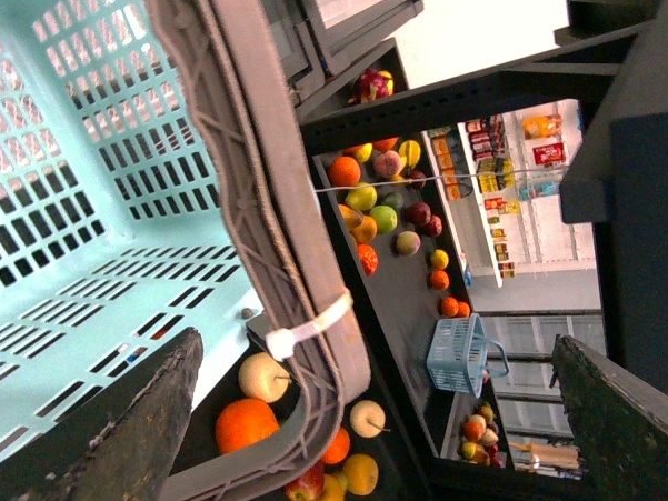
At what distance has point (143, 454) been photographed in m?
0.08

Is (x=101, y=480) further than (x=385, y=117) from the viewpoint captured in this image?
No

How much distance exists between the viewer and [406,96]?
0.69 m

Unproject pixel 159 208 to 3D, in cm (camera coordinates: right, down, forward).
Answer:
(-15.1, -3.7, 38.2)

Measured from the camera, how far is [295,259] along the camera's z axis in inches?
5.00

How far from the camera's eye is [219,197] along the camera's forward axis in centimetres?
11.4

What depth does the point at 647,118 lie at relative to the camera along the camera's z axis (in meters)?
0.23

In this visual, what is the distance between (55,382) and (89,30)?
0.788 feet

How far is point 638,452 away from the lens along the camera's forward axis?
0.249ft

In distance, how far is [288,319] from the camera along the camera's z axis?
0.430 feet

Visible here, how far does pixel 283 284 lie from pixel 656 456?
0.09m

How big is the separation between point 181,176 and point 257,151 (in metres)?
0.27

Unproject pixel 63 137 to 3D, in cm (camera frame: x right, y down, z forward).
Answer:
(-22.3, -9.4, 36.3)

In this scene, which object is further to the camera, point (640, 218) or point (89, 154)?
point (89, 154)

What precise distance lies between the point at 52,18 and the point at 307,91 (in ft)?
1.57

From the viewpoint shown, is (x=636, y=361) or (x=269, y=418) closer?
(x=636, y=361)

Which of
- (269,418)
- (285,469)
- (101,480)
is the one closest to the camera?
(101,480)

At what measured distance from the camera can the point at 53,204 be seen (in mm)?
356

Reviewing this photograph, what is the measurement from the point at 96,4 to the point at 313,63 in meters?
0.53

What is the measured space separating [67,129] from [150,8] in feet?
1.06

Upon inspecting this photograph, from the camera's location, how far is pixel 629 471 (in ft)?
0.26

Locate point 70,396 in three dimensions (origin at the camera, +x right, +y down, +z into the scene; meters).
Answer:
(-0.132, 0.073, 0.221)

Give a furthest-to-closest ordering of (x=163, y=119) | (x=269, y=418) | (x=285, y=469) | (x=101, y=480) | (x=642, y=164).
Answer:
1. (x=269, y=418)
2. (x=163, y=119)
3. (x=642, y=164)
4. (x=285, y=469)
5. (x=101, y=480)
